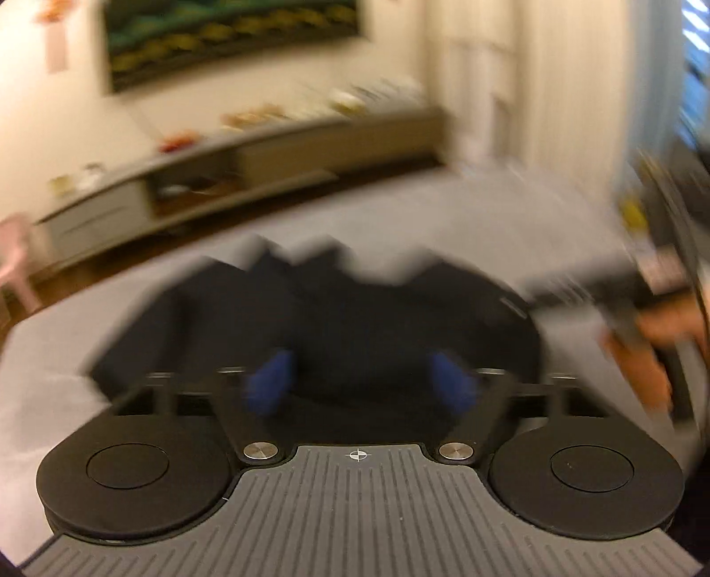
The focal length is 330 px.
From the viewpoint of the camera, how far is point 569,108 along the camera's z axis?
1.56m

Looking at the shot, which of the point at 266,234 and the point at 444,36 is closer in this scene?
the point at 266,234

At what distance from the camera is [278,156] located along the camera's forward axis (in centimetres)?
144.7

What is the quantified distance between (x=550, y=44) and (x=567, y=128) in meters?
0.57

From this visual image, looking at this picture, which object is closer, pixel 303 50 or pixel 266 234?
pixel 266 234

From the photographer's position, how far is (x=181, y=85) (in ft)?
4.32

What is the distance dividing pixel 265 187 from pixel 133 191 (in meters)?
0.65

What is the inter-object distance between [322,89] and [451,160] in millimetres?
935

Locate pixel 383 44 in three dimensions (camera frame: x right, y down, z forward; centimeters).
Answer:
(11.9, -144.2, 166.6)

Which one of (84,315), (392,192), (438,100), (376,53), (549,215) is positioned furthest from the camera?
(438,100)

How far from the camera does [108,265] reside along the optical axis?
1.40 meters

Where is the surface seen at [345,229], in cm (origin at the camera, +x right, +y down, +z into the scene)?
(-2.8, -7.5, 49.9)

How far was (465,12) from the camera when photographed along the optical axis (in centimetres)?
138.5

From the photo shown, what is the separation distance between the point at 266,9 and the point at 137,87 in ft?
2.54

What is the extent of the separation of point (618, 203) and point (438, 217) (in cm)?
182.8

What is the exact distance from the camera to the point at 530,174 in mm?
655

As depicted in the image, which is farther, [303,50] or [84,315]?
[303,50]

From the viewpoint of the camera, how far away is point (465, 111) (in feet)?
5.82

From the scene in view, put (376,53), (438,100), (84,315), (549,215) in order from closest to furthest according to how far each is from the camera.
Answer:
(84,315) < (549,215) < (376,53) < (438,100)

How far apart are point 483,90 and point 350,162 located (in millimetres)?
930

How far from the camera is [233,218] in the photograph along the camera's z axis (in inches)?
64.42

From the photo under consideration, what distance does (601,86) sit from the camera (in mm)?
1311

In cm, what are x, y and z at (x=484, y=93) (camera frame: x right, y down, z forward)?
(71.5, -109.7, 165.0)
